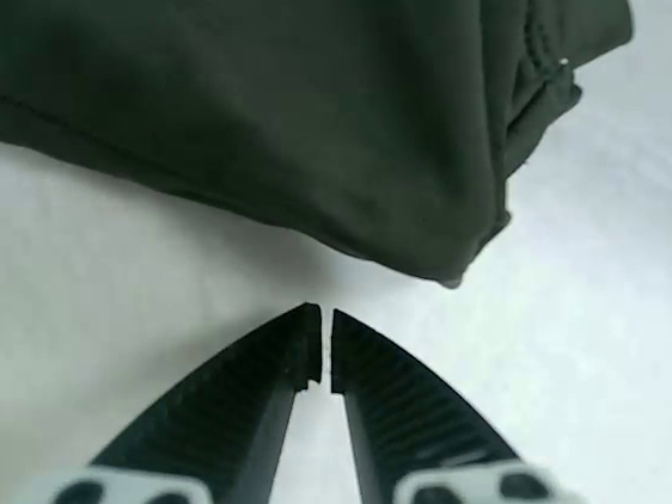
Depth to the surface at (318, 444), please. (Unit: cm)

13.3 cm

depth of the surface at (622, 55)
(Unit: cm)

13.6 cm

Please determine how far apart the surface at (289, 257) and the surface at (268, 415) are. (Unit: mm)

43 mm

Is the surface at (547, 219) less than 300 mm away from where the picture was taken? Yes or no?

Yes

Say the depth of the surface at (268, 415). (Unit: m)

0.098 m

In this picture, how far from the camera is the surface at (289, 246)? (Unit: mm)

131 mm

